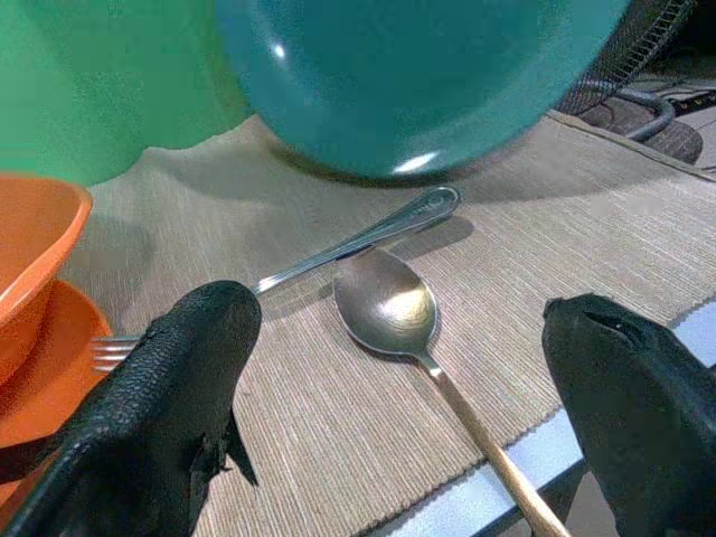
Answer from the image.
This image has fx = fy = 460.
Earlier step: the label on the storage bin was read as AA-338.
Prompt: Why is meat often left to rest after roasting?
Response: Resting lets the juices settle so that less of them run out when the meat is cut.

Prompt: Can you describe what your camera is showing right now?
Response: Between my two dark gripper fingers I see a metal spoon and a fork on a beige mat, with orange dishware at the left and a teal dish and a green object behind.

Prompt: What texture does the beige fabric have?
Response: It has a fine ribbed texture of thin parallel lines.

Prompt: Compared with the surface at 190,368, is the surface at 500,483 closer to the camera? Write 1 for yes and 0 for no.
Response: 0

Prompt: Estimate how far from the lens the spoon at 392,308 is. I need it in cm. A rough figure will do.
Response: 18 centimeters

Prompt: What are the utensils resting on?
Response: They are resting on a beige woven cloth or mat.

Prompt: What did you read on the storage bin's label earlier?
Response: The storage bin's label read AA-338.

